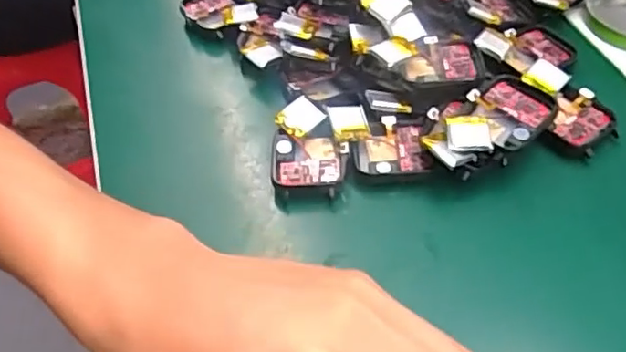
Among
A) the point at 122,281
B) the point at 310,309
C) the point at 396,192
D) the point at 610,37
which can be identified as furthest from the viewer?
the point at 610,37

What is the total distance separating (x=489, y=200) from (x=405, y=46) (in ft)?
0.300

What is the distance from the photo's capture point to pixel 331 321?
0.171 meters

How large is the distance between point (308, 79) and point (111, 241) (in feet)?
0.542

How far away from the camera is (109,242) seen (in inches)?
8.62

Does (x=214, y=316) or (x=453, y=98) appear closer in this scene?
(x=214, y=316)

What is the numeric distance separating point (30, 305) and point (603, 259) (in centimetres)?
103.2

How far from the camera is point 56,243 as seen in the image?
0.722ft

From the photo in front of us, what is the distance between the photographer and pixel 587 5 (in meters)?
0.400

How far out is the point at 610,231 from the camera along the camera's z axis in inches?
11.74

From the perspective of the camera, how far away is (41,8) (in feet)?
2.575

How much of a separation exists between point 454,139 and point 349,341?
0.138m

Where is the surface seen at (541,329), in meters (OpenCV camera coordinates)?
(0.116, 0.078, 0.307)

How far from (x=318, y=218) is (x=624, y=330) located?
0.159 metres

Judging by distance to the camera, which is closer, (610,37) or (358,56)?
(358,56)

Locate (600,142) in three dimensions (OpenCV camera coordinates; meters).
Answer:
(0.148, -0.017, 0.309)

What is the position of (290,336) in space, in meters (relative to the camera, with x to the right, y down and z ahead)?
(-0.006, 0.045, 0.169)

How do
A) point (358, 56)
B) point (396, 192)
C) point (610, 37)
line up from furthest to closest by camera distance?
point (610, 37), point (358, 56), point (396, 192)

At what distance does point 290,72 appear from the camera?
34.6 centimetres

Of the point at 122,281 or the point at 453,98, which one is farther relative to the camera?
the point at 453,98

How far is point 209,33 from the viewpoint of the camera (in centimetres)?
37.9

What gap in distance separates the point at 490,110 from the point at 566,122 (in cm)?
4.9

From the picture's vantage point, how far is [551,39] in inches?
14.06
